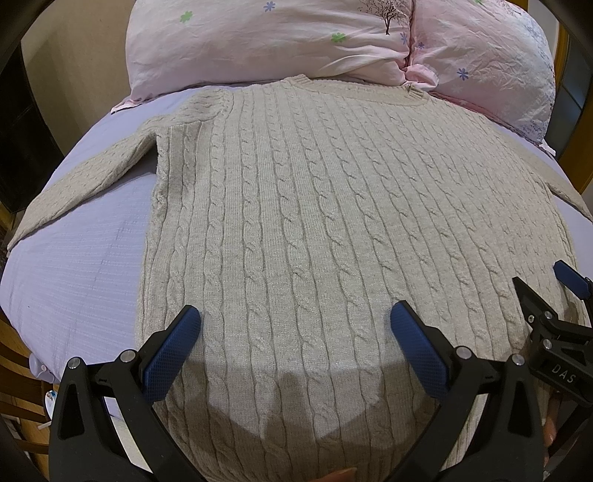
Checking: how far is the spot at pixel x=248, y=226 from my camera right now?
~14.1 cm.
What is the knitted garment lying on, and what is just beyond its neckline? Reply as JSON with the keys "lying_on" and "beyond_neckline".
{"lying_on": "pale lavender sheet", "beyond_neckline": "pale pink pillows"}
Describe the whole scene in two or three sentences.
A beige cable-knit sweater is spread out flat on a pale lavender surface, with its sleeves stretched out to the sides. Behind it are pale pink pillows decorated with small flowers and a tree. Black gripper jaws with dark blue pads reach in from the bottom and right edges of the photo.
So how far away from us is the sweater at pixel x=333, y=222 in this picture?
~14.0 cm.
